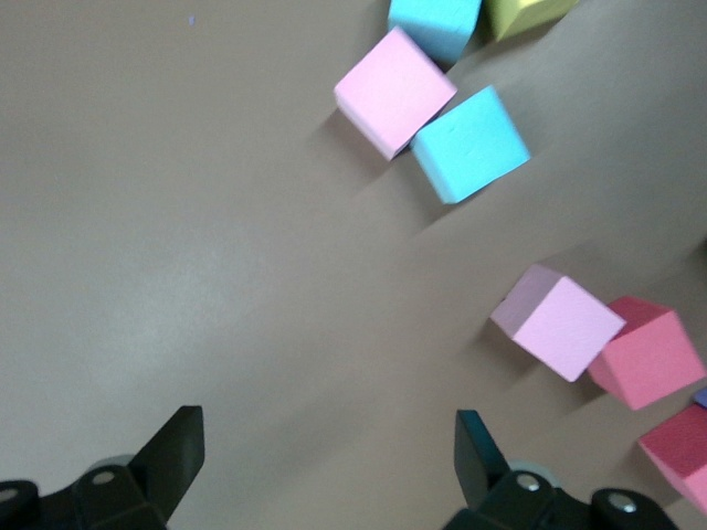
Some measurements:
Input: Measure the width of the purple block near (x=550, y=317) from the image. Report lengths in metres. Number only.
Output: 0.081
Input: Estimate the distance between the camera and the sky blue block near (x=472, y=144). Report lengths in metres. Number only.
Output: 0.302
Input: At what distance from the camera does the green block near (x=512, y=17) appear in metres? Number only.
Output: 0.308
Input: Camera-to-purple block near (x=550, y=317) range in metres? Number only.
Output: 0.314
